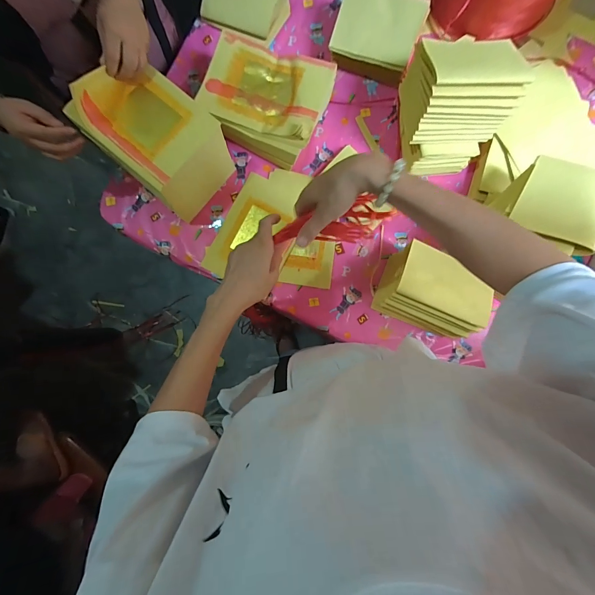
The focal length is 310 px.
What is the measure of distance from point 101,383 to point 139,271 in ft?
1.661

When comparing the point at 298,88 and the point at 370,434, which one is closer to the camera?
the point at 370,434

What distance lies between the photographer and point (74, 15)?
1.819 feet

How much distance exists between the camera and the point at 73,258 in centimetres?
137.8

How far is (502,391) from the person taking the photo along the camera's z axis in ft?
0.883

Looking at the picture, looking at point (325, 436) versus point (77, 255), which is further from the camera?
point (77, 255)

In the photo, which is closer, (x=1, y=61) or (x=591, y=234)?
(x=591, y=234)

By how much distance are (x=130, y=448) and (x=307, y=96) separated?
61.1 cm

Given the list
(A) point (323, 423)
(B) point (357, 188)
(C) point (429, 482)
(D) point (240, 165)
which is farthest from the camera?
(D) point (240, 165)

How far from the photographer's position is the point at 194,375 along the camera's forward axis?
38.8 cm

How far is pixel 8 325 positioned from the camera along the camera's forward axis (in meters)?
1.458

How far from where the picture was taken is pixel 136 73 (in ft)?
1.728

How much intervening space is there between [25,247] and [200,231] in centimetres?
120.4

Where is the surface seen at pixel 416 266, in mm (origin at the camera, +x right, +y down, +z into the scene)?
(203, -54, 533)

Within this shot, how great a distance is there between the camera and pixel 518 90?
0.514 m

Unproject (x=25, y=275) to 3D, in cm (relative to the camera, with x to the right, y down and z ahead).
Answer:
(-118.3, -9.6, 136.2)

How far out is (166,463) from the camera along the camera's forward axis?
1.014ft

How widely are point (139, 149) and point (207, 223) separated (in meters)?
0.184

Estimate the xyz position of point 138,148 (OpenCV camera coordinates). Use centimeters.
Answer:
(-27.0, -25.3, 53.1)

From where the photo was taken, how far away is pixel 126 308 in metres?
1.393

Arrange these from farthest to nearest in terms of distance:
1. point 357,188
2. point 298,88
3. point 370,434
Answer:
1. point 298,88
2. point 357,188
3. point 370,434

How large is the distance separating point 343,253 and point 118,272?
1150 millimetres

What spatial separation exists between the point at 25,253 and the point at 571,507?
1827 millimetres
